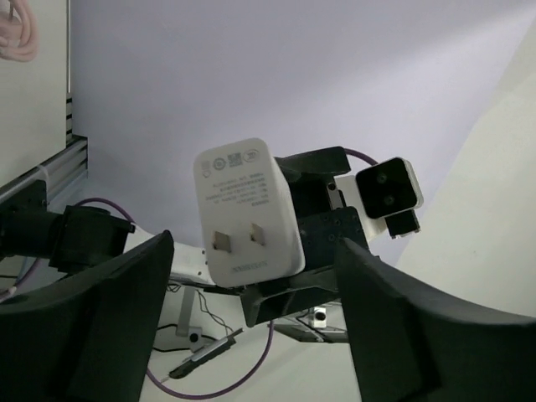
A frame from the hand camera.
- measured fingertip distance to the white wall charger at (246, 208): 0.031 meters
